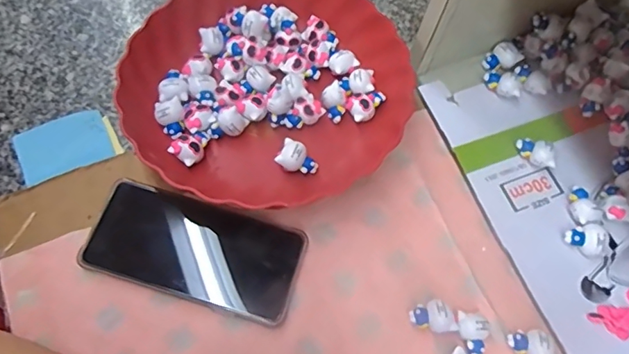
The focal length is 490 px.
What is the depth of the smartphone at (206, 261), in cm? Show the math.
Opposite edges: (97, 220), (293, 281)
Actual span parallel to the image plane ~ 16.5 cm
Span in pixels = sqrt((293 - 97)**2 + (281 - 220)**2) = 205 px
Depth = focal length * actual span / span in pixels = 490 * 16.5 / 205 = 39.4 cm
